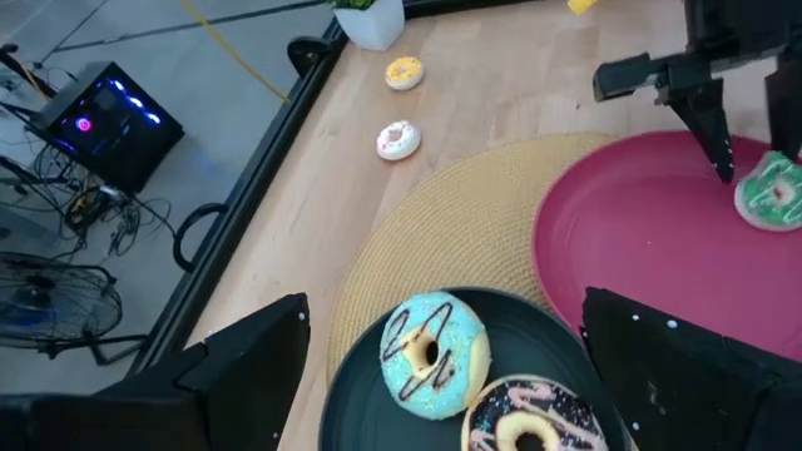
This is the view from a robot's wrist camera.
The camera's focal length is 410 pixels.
> To bring the camera into contact with one of the teal donut @ (435, 346) or the white donut @ (399, 137), which needs less travel?
The teal donut.
> Would a gripper starting at the right edge of the image have more or less risk of hitting the black plate @ (535, 348) than one at the left edge?
More.
> A list sorted from nearest to farthest from the camera puts the teal donut @ (435, 346) before the white donut @ (399, 137). Is that order wrong or correct?
Correct.
